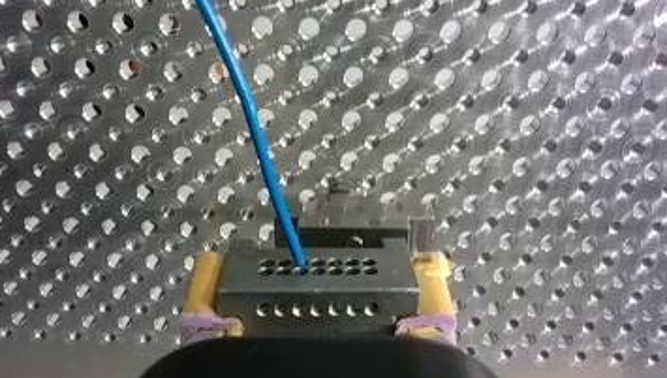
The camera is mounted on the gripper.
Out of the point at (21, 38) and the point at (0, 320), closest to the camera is the point at (21, 38).
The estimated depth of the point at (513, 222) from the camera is 30 centimetres.
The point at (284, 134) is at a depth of 28 centimetres.
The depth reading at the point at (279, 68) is 26 centimetres.
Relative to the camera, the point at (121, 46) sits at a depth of 26 centimetres.
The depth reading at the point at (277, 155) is 28 centimetres.
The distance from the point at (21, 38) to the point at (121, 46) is 4 centimetres.
